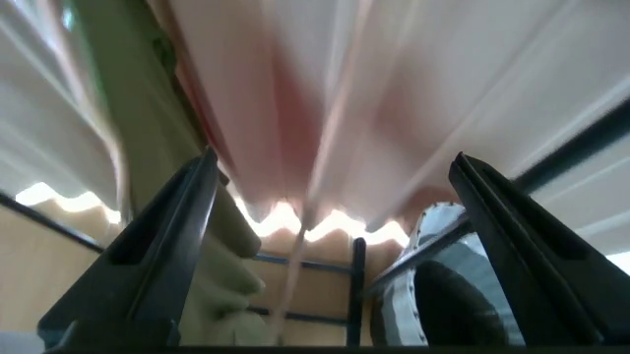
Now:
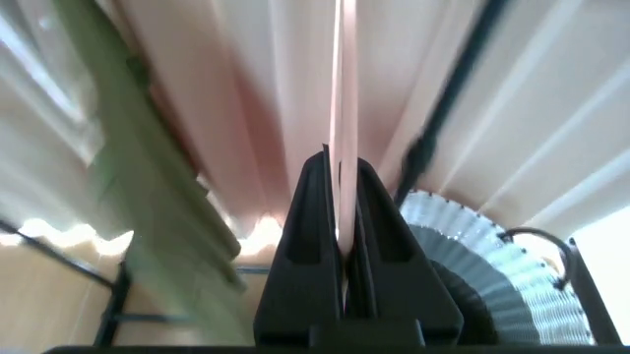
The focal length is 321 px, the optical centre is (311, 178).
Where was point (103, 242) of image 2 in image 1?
[111, 211]
